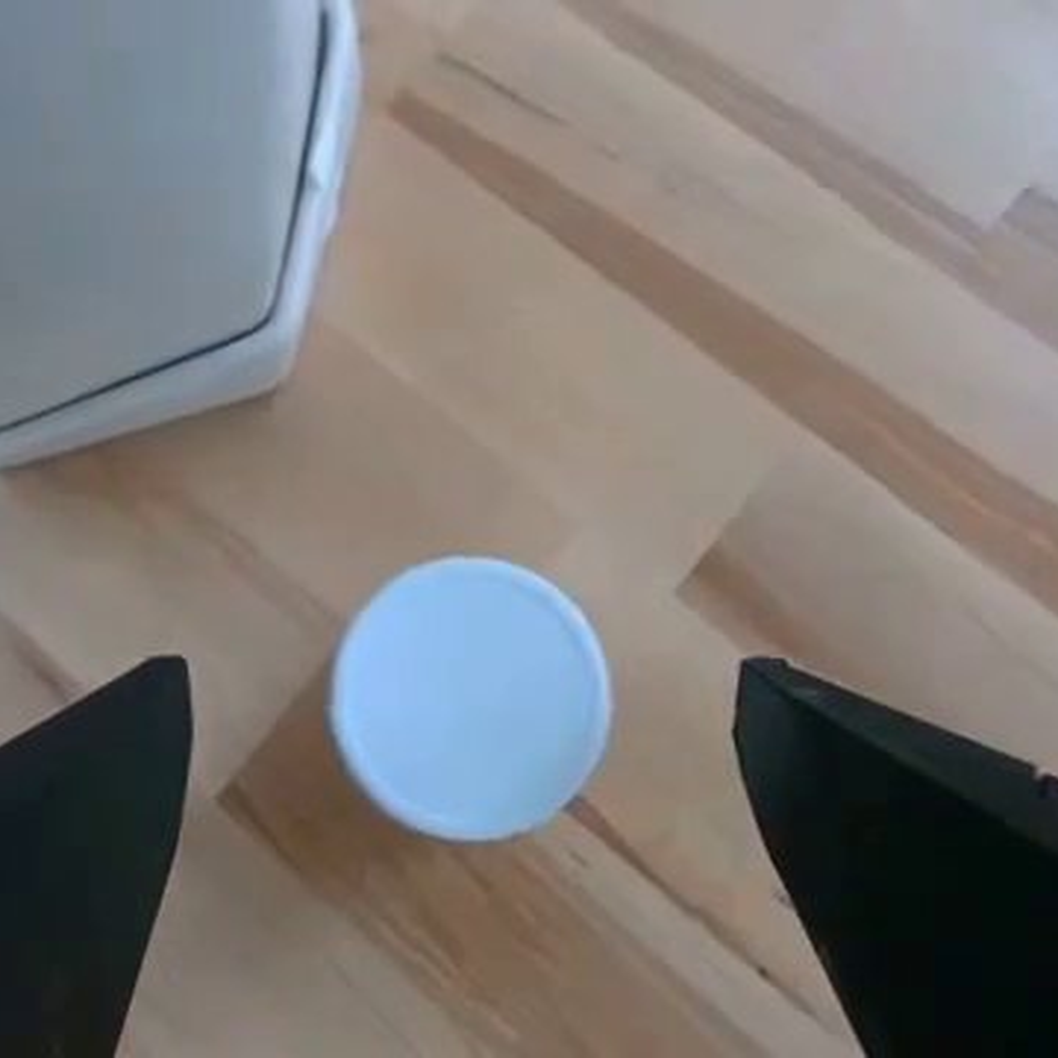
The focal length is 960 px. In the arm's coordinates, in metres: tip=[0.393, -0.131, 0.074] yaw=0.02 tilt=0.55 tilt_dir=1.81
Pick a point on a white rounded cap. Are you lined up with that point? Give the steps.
White rounded cap: at (471, 686)
Where the gripper would land: (485, 694)
Error right in the picture ≈ -0.002 m
Error up in the picture ≈ 0.001 m
Picture right, in the arm's axes = (cos(yaw), sin(yaw)) = (cos(0.02), sin(0.02)) = (1.000, 0.020)
Picture up, in the arm's axes = (-sin(yaw), cos(yaw)) = (-0.020, 1.000)
Move = error right · picture right + error up · picture up = -0.002 · (1.000, 0.020) + 0.001 · (-0.020, 1.000) = (-0.002, 0.001) m
Target = tip + move = (0.393, -0.131) + (-0.002, 0.001) = (0.391, -0.130) m
Distance to move = √((-0.002)² + 0.001²) = 0.002 m
Lined up (within 0.02 m)? 0.002 < 0.02, so yes
